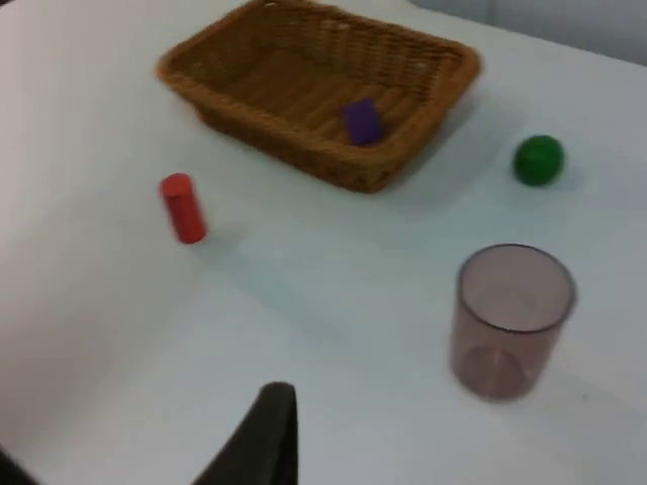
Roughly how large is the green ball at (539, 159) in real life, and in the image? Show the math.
True span ≈ 4.4 cm
Opposite edges: (539, 135), (539, 185)
Apparent span = 185 − 135 = 50 px
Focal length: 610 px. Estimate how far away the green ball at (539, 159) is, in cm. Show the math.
Depth = focal length × true span / apparent span = 610 × 4.4 / 50 = 53.7 cm
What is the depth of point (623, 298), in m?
0.480
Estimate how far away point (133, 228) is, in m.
0.570
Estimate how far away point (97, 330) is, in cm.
49.4
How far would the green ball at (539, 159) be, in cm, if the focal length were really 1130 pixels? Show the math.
Depth = focal length × true span / apparent span = 1130 × 4.4 / 50 = 99.4 cm
